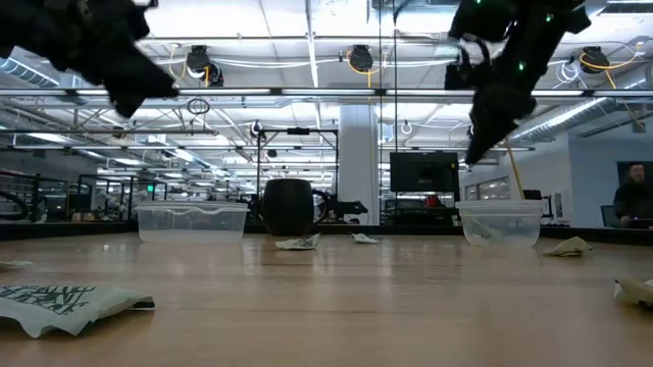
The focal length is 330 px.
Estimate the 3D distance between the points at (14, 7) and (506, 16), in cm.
56.1
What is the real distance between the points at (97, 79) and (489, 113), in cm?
48.0
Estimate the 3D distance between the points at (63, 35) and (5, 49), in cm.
15.0
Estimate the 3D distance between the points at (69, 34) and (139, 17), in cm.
11.9
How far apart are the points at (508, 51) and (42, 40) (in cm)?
53.9
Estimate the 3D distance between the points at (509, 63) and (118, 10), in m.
0.473
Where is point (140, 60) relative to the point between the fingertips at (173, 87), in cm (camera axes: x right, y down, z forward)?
-2.7, -2.3, -2.3
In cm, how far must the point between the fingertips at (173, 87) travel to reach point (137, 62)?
4.3
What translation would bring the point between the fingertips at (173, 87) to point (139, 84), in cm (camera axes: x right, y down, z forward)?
-4.7, -0.7, 1.0
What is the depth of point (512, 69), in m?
0.411
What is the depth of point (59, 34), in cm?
31.8
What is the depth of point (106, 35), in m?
0.348
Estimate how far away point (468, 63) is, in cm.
41.6
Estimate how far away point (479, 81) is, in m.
0.431
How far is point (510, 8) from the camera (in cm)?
40.3
